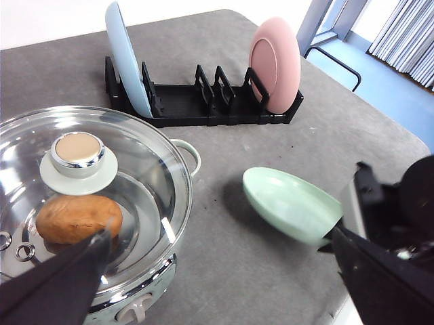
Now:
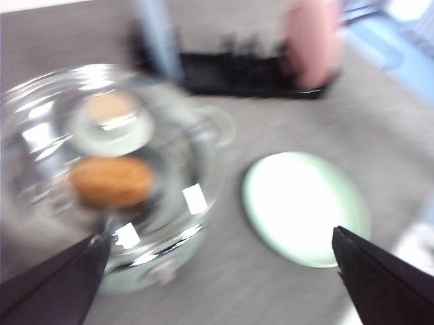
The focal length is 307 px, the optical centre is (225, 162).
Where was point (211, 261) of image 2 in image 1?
[190, 292]
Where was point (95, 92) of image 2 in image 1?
[62, 133]
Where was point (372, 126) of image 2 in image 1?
[340, 144]
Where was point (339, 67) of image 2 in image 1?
[304, 90]
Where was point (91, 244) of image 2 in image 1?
on the gripper
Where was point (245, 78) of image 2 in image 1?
[215, 107]
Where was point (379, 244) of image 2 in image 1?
hidden
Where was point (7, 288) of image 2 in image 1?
on the gripper
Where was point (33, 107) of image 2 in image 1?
out of view
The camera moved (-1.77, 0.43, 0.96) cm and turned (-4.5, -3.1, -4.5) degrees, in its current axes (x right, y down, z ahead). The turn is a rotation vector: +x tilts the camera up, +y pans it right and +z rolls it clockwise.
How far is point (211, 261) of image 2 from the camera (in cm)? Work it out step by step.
Same point in image 1: (190, 292)
Lens distortion: small
With the camera's turn undone = (190, 292) rotated by (4.5, 3.1, 4.5) degrees = (199, 261)
Shift in x = 199 − 211 = -12 px
Pixels from centre = 199 − 225 = -26 px
Depth = (focal length × move right − pixels from centre × move ahead) / shift = (307 × (-1.77) − (-26) × 0.96) / (-12) = (-543.39 − (-24.96)) / (-12) = -518.43 / (-12) = 43.2 cm
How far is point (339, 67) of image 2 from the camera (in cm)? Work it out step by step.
Same point in image 1: (304, 90)
Lens distortion: small
With the camera's turn undone = (304, 90) rotated by (4.5, 3.1, 4.5) degrees = (330, 70)
Shift in x = 330 − 339 = -9 px, too small to triangulate
Estimated depth ≈ 82.5 cm
